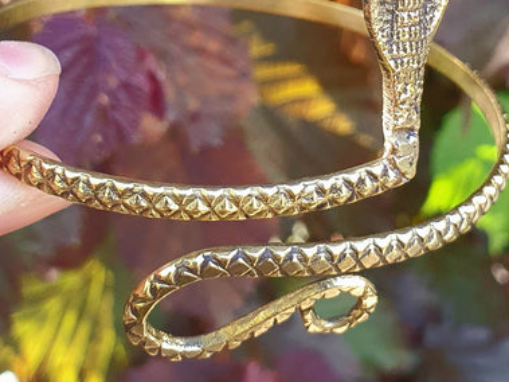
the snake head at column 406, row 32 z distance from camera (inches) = 7.2
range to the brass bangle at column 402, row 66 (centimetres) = 18.2
